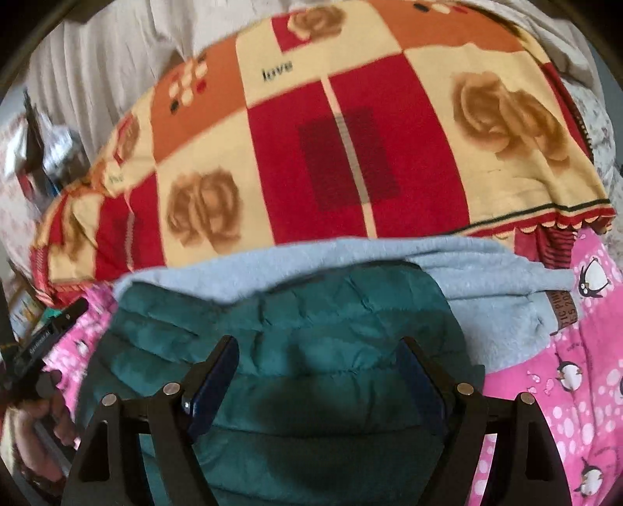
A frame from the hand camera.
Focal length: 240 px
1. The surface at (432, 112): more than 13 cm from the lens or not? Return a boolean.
True
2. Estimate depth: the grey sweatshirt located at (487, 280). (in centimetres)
Around 22.1 cm.
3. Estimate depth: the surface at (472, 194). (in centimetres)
Around 24.8 cm.
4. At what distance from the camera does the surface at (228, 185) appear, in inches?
Around 14.0 in.
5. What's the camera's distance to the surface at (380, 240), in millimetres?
Around 297 mm.
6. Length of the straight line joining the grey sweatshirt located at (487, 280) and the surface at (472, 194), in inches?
Around 4.5 in.
